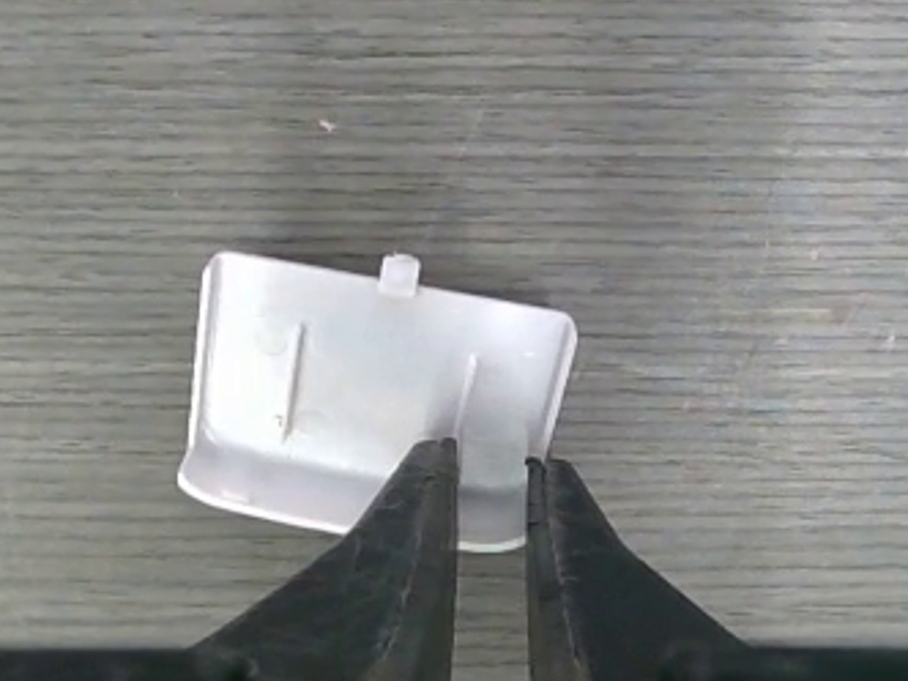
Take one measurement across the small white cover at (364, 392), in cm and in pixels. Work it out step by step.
Actual span ≈ 5.0 cm
Opposite edges: (196, 370), (554, 418)
Span in pixels = √((554 - 196)² + (418 - 370)²) = 361 px
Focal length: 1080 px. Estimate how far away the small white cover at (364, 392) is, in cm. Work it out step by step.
Distance from the camera = focal length · actual span / span in pixels = 1080 · 5.0 / 361 = 15.0 cm
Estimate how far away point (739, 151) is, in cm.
14.7
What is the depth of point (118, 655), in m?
0.04
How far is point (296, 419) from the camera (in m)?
0.15
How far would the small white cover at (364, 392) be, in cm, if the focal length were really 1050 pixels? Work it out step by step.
Distance from the camera = focal length · actual span / span in pixels = 1050 · 5.0 / 361 = 14.5 cm
